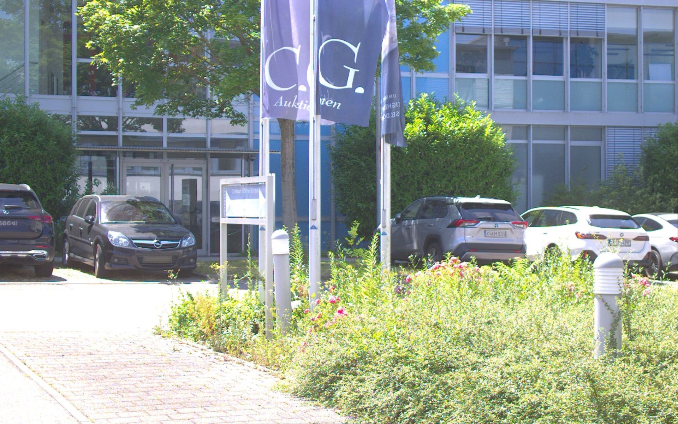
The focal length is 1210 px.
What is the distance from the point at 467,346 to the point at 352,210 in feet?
75.9

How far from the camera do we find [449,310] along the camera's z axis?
957cm

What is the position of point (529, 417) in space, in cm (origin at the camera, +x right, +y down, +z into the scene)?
(105, 113, 656)

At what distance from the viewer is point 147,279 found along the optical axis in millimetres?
21493

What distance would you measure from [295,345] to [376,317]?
141cm

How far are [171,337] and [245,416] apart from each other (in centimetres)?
493

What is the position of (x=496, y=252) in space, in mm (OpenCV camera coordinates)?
(3144, 868, 23801)

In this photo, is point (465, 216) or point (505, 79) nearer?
point (465, 216)

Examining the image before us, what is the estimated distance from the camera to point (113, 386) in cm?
944

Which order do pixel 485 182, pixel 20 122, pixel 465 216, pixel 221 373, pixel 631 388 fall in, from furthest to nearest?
pixel 485 182 → pixel 20 122 → pixel 465 216 → pixel 221 373 → pixel 631 388

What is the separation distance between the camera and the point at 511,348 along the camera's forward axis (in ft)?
23.5

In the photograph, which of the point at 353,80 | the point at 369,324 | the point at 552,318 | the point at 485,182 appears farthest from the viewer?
the point at 485,182

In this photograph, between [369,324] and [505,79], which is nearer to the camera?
[369,324]

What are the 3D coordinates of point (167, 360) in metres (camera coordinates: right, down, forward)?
(-1.56, 1.40, 11.14)

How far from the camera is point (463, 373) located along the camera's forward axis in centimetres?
760

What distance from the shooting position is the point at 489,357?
7.66 metres

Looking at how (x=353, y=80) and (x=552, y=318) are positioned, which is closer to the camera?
(x=552, y=318)

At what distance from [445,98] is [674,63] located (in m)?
15.8

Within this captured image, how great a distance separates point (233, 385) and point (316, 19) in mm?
4972

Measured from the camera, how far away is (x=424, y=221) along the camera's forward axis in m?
25.5

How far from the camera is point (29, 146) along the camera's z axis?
86.8ft

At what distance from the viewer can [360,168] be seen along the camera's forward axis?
31.0 m

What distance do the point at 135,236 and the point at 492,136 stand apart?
1196 centimetres
